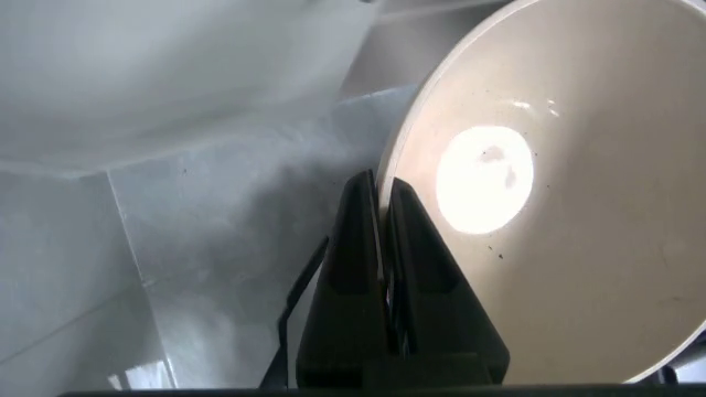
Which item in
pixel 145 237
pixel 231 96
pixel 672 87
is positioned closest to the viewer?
pixel 672 87

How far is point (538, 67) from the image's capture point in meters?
0.140

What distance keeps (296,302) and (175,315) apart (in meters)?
0.325

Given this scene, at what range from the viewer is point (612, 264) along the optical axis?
0.508 ft

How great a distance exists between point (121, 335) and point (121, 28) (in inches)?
22.39

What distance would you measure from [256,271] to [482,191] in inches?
25.51

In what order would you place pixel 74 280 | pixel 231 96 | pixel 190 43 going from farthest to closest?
pixel 74 280 → pixel 231 96 → pixel 190 43

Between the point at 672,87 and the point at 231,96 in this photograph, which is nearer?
the point at 672,87

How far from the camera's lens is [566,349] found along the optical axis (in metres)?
0.145

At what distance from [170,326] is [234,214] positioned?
0.851ft

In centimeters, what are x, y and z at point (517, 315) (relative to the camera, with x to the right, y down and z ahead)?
(7.2, 4.9, 15.6)

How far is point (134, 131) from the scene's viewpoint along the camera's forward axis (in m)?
0.343

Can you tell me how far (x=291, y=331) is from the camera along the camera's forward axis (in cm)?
53.6

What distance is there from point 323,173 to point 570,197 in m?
0.602

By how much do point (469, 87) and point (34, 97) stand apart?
247mm

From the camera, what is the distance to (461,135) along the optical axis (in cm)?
15.2

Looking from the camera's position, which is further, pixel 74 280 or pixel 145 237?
pixel 145 237

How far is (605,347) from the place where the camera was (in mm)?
141

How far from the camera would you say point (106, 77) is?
0.217 metres

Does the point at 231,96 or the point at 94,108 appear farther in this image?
the point at 231,96

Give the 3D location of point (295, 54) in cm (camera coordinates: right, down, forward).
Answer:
(-4.5, -11.8, 28.5)

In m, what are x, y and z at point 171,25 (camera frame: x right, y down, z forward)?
(-0.095, -0.093, 0.187)

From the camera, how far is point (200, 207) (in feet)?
2.308
